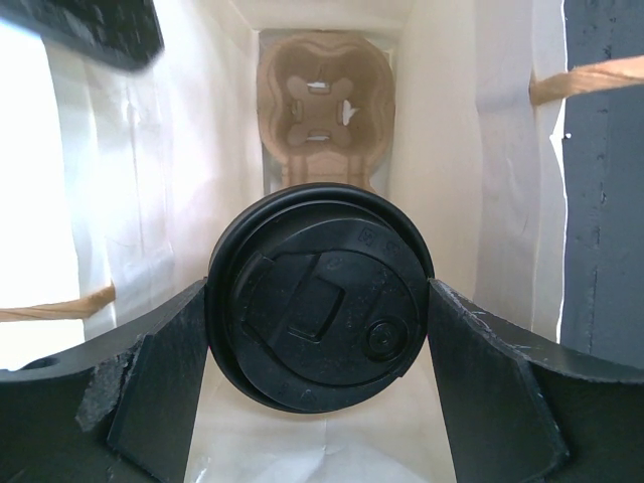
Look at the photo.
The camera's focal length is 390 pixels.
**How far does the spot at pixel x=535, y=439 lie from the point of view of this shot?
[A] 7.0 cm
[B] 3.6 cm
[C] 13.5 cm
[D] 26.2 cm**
A

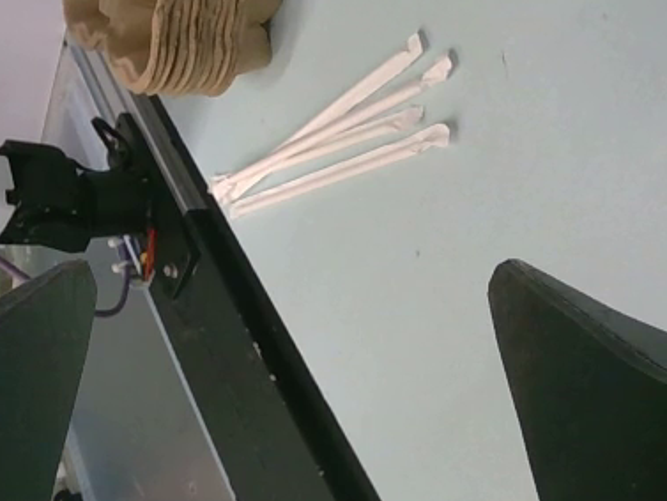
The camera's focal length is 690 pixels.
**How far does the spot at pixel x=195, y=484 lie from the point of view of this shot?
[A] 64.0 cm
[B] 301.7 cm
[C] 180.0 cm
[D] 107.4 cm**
A

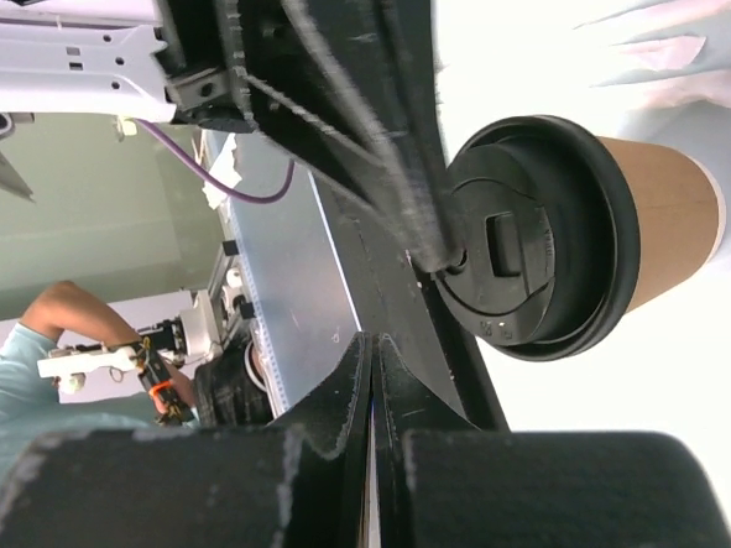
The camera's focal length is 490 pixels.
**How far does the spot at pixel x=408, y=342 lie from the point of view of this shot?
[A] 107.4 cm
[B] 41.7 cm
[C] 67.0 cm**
B

